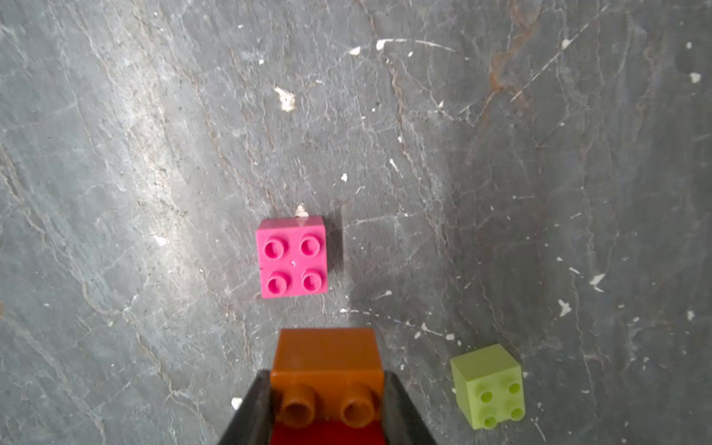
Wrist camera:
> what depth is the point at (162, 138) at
13.4 cm
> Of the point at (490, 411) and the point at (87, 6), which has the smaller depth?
the point at (87, 6)
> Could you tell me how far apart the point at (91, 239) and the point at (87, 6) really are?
9.8 cm
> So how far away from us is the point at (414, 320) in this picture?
18.0 cm
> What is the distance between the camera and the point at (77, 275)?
14.1 cm
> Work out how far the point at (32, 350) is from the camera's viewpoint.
14.5 cm
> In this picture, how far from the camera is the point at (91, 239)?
13.8 cm
